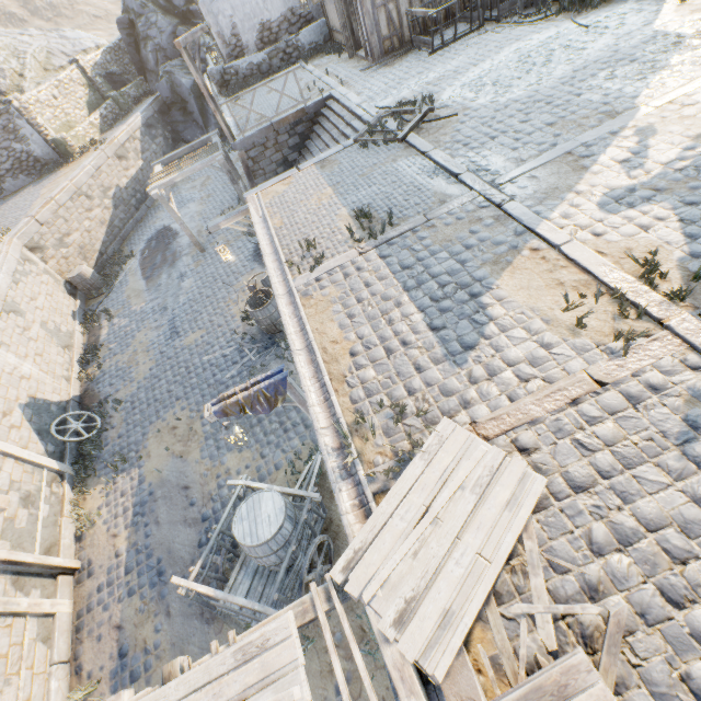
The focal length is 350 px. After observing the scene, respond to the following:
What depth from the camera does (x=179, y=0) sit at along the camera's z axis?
21438 millimetres

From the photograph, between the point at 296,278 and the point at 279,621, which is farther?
the point at 296,278

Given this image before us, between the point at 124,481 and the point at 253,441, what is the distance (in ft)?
12.7

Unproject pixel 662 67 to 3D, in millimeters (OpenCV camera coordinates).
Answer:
(6345, -5765, 7137)

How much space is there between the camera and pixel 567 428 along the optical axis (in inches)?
147

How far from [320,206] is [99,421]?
9575 millimetres

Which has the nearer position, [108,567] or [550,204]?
[550,204]

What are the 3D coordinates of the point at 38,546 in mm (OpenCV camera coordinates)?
(-7140, 4480, 8031)

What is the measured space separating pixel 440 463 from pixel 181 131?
2789cm

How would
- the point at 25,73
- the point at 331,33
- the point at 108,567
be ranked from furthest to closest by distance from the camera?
the point at 25,73, the point at 331,33, the point at 108,567

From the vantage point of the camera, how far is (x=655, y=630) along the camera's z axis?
2717 mm

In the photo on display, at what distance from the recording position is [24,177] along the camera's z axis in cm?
1964

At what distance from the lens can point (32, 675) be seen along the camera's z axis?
6.56m

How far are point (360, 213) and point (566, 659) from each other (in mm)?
7031

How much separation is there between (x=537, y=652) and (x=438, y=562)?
3.09ft

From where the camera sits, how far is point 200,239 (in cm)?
1644

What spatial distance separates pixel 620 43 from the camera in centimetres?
824

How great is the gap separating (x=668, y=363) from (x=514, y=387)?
62.2 inches

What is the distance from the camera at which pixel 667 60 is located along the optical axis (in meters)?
7.21

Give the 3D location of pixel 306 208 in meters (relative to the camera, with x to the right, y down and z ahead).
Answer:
(-1.06, -3.38, 8.34)

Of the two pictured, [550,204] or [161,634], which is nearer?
[550,204]

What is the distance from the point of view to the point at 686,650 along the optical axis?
261cm

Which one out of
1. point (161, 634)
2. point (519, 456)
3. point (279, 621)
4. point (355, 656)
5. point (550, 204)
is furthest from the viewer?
point (161, 634)
